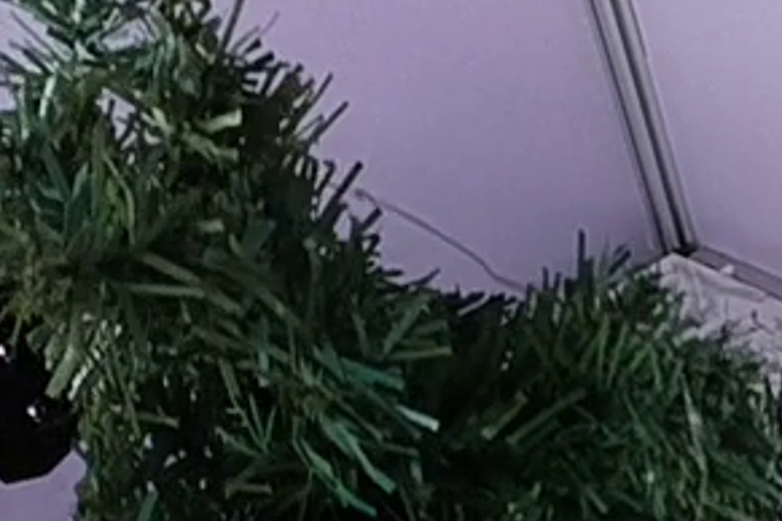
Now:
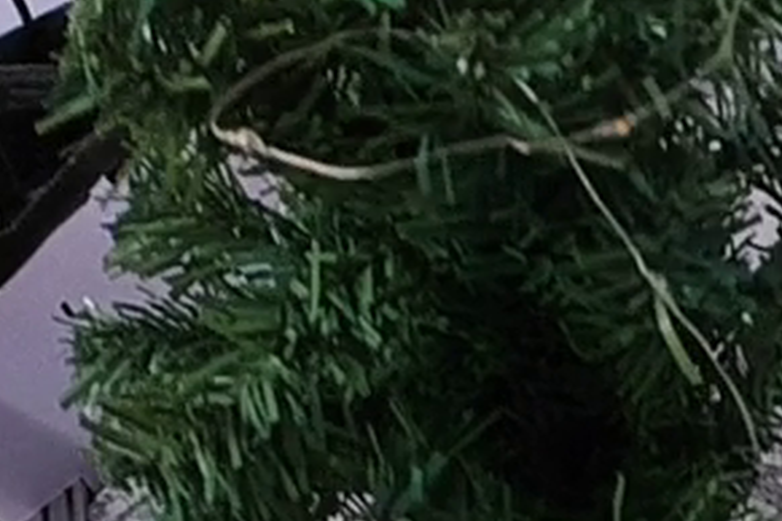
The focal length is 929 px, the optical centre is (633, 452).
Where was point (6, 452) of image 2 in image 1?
out of view
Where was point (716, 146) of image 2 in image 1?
out of view
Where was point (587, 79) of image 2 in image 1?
out of view
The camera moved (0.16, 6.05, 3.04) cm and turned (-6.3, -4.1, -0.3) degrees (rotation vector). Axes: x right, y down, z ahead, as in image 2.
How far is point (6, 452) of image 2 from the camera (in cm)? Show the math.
In image 1: out of view, so can't triangulate
Depth ≈ 67.6 cm
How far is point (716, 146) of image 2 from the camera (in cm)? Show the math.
In image 1: out of view, so can't triangulate
Depth ≈ 16.2 cm
